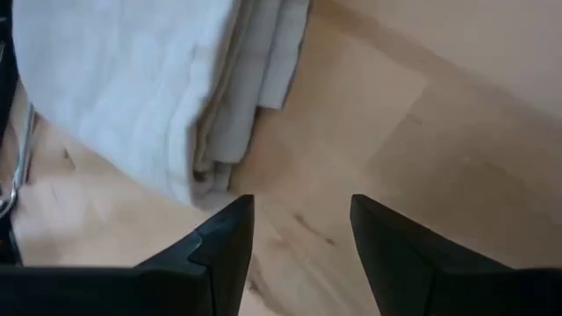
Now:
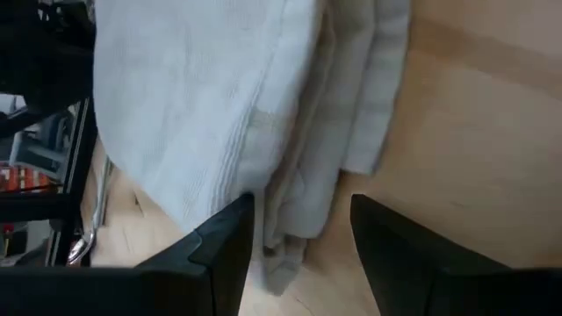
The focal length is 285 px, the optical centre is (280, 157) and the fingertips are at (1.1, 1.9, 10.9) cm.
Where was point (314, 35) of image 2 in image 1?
out of view
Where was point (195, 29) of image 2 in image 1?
out of view
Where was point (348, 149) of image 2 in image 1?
[263, 87]
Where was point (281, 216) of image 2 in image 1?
[209, 144]
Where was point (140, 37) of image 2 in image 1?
out of view
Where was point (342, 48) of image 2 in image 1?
[257, 6]
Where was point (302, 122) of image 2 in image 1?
[229, 61]
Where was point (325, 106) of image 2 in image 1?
[245, 51]
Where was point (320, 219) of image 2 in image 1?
[242, 147]
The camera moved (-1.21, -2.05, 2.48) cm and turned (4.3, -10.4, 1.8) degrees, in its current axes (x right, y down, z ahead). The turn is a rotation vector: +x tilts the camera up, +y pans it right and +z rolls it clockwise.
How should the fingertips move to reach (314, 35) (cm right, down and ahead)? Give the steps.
Same point in image 1: out of view, so can't triangulate
Depth by eye ~ 9.5 cm
Right of the camera = (x - centre x) * depth / focal length = (314 - 280) * 9.5 / 285 = 1.1 cm
Down from the camera = (y - centre y) * depth / focal length = (35 - 157) * 9.5 / 285 = -4.1 cm
Offset = (right, down, depth) - fingertips = (1.1, -4.1, 9.5) - (1.1, 1.9, 10.9) = (0.0, -6.0, -1.4) cm
Between the fingers? no
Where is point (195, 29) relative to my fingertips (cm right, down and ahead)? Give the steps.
Same point in image 1: out of view, so can't triangulate
Depth by eye ~ 14.2 cm
Right of the camera = (x - centre x) * depth / focal length = (195 - 280) * 14.2 / 285 = -4.2 cm
Down from the camera = (y - centre y) * depth / focal length = (29 - 157) * 14.2 / 285 = -6.4 cm
Offset = (right, down, depth) - fingertips = (-4.2, -6.4, 14.2) - (1.1, 1.9, 10.9) = (-5.3, -8.3, 3.3) cm
Between the fingers? no
